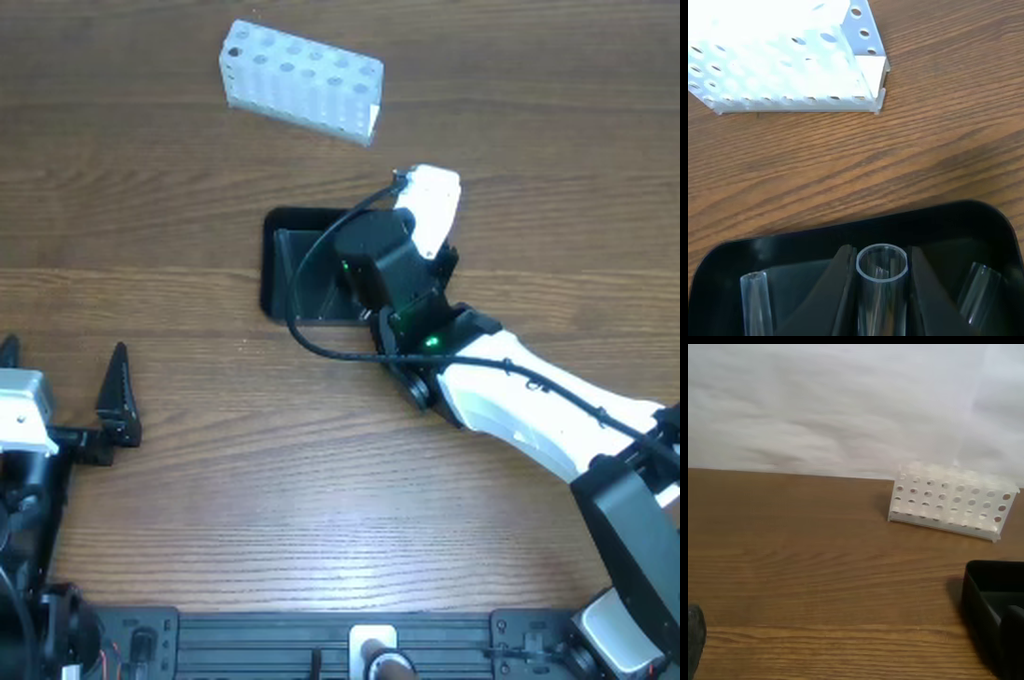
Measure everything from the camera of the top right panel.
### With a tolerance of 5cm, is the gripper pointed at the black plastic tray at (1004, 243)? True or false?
False.

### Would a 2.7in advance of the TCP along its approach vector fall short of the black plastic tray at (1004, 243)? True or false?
False.

